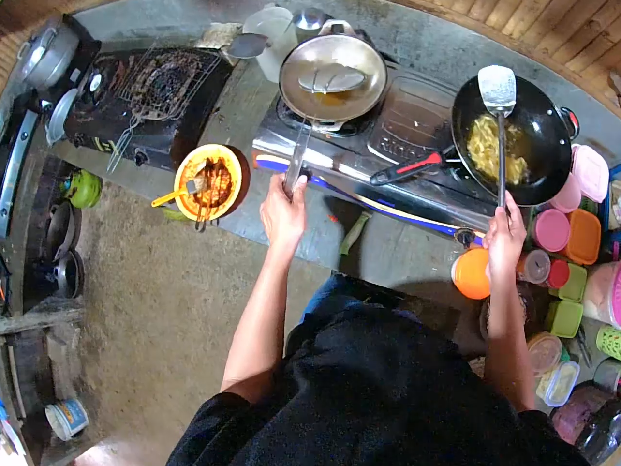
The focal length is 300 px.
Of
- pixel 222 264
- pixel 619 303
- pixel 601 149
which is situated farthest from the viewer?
pixel 222 264

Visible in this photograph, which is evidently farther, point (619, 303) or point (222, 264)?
point (222, 264)

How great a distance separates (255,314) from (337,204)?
42.3 cm

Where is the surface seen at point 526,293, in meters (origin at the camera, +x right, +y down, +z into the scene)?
(0.594, 0.171, 0.657)

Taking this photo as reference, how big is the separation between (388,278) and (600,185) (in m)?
0.741

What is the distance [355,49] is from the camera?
589 mm

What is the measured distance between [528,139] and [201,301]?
158.1 centimetres

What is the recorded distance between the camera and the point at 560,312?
59.2 centimetres

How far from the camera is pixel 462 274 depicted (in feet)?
2.096

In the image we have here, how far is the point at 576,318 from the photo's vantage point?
1.871 feet

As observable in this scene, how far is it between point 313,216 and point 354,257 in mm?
151

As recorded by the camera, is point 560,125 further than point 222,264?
No

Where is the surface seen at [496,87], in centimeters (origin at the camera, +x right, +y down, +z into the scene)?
(33.9, -28.4, 43.1)

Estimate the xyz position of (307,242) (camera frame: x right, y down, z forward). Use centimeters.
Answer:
(-0.7, 2.4, 76.3)

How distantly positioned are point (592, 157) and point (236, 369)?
3.442 ft

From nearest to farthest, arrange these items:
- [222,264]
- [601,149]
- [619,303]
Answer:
[619,303], [601,149], [222,264]

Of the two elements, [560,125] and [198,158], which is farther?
[198,158]

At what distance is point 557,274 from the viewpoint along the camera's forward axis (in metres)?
0.575

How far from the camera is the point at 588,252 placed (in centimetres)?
55.9

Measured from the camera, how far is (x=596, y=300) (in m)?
0.527

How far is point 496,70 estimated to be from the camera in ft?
1.362

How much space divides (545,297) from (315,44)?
2.951ft

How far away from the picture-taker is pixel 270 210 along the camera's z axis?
0.481 metres
